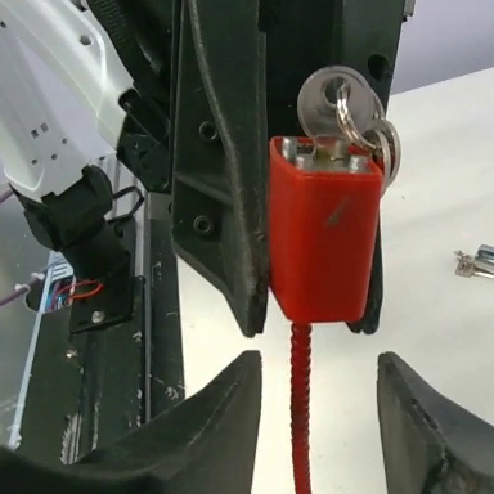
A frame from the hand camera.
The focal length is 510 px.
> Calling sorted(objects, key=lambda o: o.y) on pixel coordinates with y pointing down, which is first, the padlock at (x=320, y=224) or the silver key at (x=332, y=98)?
the silver key
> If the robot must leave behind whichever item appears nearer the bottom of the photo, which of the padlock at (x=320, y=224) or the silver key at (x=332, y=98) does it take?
the silver key
